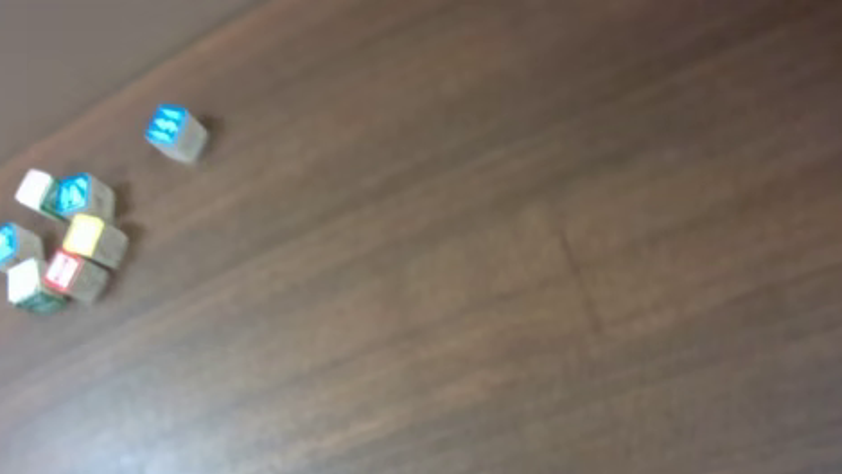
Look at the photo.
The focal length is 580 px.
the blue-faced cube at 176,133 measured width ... 0.043m
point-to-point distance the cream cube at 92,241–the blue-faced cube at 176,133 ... 0.105m
